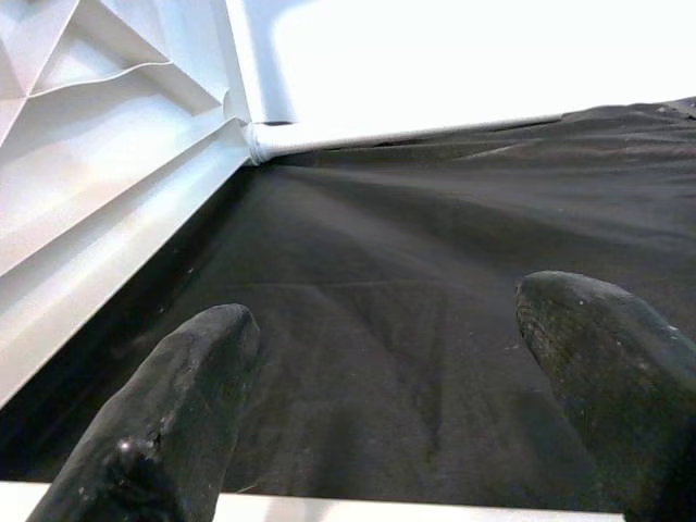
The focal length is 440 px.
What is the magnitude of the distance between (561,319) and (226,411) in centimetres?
6.5

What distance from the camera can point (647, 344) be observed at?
0.07 meters

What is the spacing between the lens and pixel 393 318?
277 mm

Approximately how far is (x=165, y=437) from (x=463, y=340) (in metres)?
0.21

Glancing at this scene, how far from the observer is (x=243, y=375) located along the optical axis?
88mm

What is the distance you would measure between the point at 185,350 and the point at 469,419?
0.521ft

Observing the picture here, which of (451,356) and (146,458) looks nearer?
(146,458)

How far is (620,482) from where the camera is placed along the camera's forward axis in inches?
2.71

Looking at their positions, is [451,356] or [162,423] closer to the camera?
[162,423]

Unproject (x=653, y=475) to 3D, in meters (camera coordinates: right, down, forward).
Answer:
(0.044, 0.032, 0.063)

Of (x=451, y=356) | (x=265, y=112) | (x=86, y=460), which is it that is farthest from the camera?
(x=265, y=112)

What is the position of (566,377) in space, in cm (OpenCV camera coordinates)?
(4.1, 2.3, 8.2)

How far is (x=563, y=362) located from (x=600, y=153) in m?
0.49

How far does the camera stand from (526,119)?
517 mm

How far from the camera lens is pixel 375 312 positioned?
28.4cm

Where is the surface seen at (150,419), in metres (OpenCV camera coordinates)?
(-0.028, 0.023, 0.061)

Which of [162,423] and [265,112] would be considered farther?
[265,112]

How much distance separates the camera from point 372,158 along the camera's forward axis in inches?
22.33

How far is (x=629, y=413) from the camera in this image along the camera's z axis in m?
0.07

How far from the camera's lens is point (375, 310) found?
28.6 cm

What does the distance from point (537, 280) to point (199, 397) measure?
0.07 m

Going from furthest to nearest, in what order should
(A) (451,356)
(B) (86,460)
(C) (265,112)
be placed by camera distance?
(C) (265,112) → (A) (451,356) → (B) (86,460)

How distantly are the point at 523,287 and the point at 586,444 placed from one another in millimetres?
35
